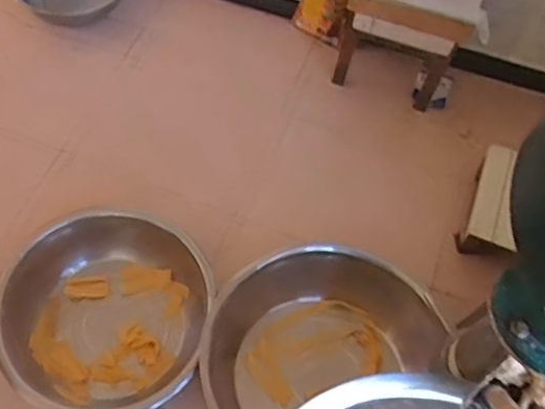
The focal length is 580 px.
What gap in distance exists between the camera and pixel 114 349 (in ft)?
4.649

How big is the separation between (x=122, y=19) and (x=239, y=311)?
1075mm

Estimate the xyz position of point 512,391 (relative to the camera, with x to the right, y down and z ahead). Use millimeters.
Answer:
(262, 208, 673)

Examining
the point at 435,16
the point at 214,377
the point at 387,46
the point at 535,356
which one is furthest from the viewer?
the point at 387,46

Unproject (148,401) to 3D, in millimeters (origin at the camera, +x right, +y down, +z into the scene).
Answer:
(-304, 480, 1376)

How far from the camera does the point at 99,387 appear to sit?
4.472 feet

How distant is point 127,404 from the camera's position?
136.1 centimetres

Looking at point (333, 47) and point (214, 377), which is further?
point (333, 47)

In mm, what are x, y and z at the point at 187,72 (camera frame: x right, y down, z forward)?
(-302, -467, 2039)

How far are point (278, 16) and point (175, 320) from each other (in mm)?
1137

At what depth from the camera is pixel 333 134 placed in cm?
206.4

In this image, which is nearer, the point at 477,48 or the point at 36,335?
the point at 36,335

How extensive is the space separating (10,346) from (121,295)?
375 mm

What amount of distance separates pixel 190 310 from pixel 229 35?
1.015 metres

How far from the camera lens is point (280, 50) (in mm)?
1999

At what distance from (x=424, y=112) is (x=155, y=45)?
3.057 ft

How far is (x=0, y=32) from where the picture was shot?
1959 mm

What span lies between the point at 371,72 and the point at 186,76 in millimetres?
629

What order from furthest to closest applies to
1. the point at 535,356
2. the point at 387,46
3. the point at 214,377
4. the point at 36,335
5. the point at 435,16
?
1. the point at 387,46
2. the point at 435,16
3. the point at 36,335
4. the point at 214,377
5. the point at 535,356

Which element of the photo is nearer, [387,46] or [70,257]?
[70,257]

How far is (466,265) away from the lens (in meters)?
1.630

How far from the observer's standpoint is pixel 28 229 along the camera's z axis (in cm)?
166.8

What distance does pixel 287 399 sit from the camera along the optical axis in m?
1.416
